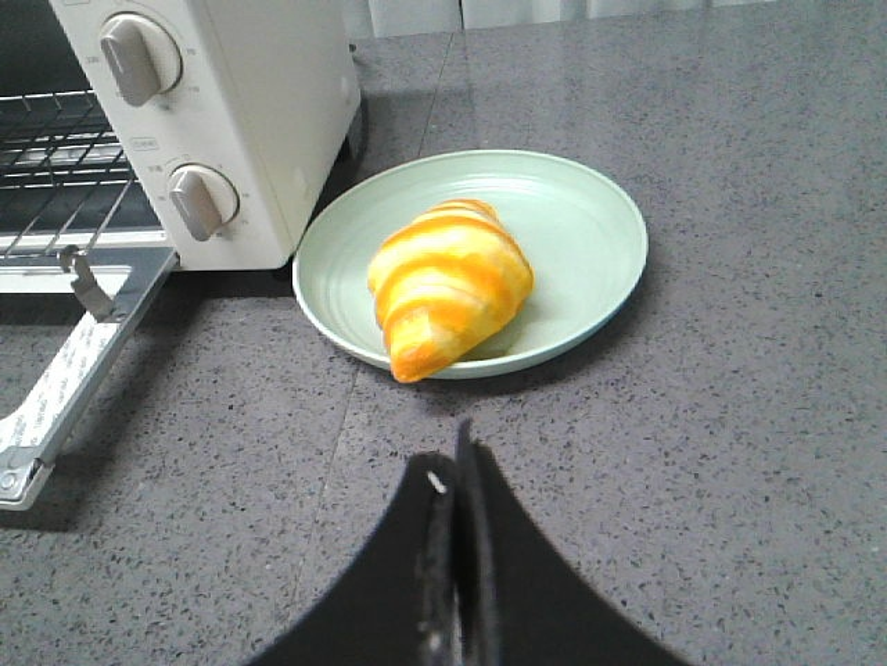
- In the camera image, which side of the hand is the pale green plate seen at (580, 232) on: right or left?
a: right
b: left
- a
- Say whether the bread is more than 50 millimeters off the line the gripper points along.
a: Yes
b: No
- b
